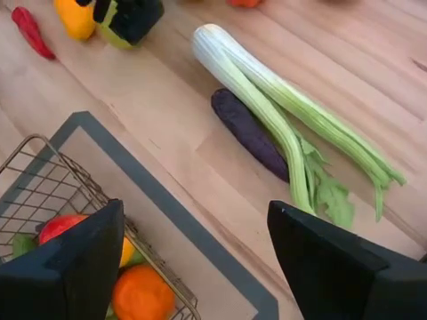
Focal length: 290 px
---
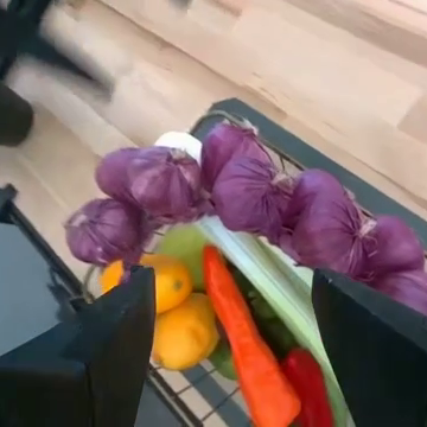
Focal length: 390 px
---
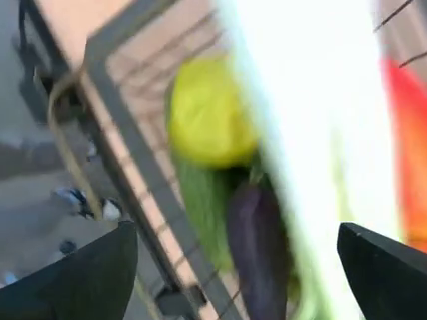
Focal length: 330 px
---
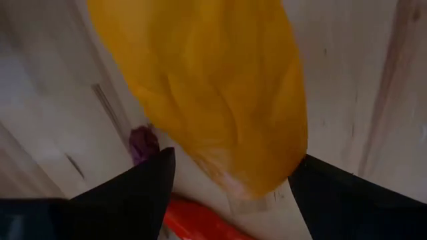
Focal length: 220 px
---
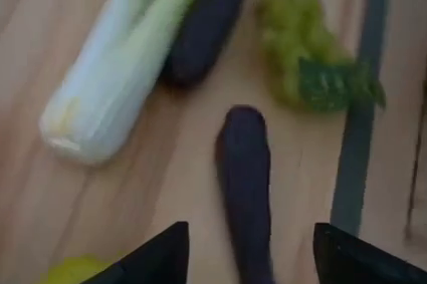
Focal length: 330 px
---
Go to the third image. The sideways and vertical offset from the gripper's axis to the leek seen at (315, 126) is 28 mm to the right and 31 mm up.
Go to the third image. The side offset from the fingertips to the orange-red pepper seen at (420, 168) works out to 96 mm to the right.
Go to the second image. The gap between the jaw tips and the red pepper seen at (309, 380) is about 219 mm.
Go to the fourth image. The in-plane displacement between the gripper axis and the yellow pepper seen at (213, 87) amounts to 10 mm to the left and 42 mm up.
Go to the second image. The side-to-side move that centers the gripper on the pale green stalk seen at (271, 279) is 38 mm to the right.
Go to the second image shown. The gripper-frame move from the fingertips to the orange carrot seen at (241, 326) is 17 mm to the right, 122 mm down and 145 mm forward.
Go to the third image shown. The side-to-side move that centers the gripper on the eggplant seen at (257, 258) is 15 mm to the right.
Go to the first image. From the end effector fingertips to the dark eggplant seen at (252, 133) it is 270 mm.
